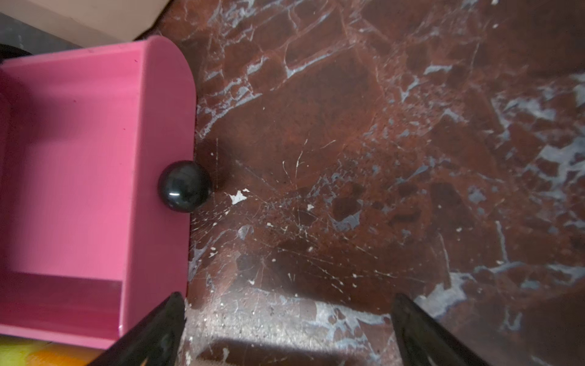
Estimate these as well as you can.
The black knob @ (185,186) — depth?
120 mm from the camera.

For this image, determine the depth of the point at (389,46).
Depth: 133 mm.

How far is the point at (389,46) located from the black knob @ (185,186)?
~153 mm

Estimate the distance from the camera to the point at (418,244).
It's 119 mm away.

Checking: how far is the point at (323,183) from my camera right now?
The depth is 135 mm.

I want to know how far the point at (481,193) is from the camera.
114 mm, roughly.

